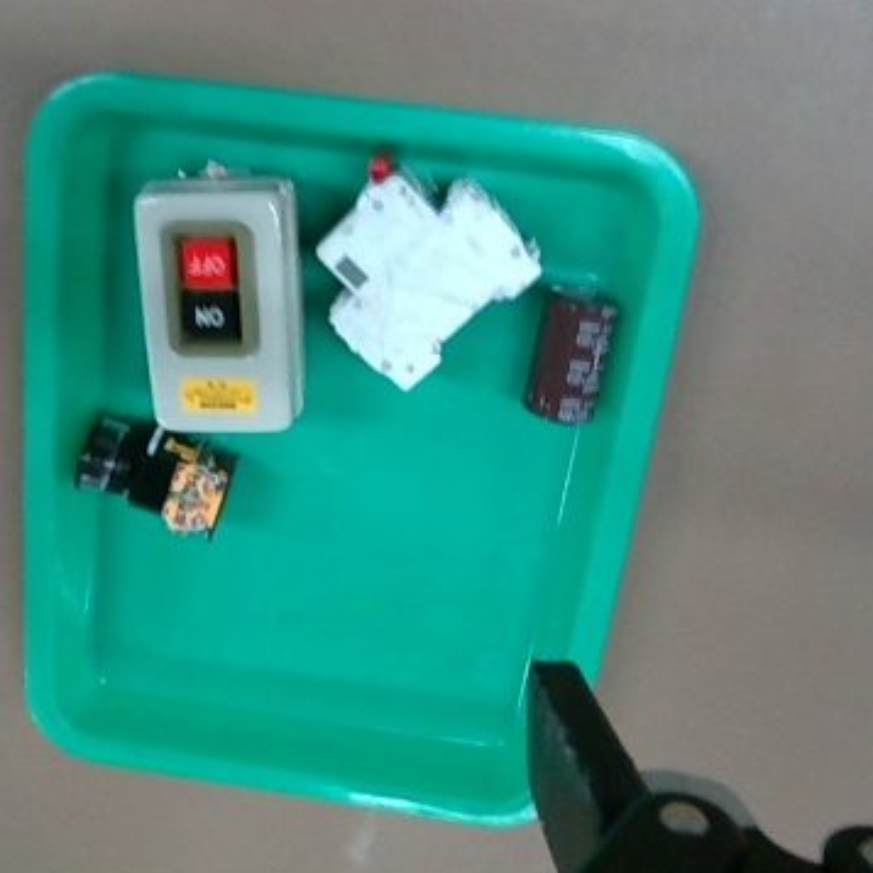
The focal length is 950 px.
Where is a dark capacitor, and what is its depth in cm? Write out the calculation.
Pixel: (573, 358)
Opposite edges: (555, 422), (585, 293)
Apparent size = sqrt((585 - 555)^2 + (422 - 293)^2) = 132 px
True size ≈ 5.4 cm
Distance from the camera = focal length * true size / apparent size = 950 * 5.4 / 132 = 38.9 cm
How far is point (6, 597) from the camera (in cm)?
47.7
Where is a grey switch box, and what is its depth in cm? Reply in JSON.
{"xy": [218, 306], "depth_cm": 35.9}
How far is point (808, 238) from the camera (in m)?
0.377
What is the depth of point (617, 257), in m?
0.385
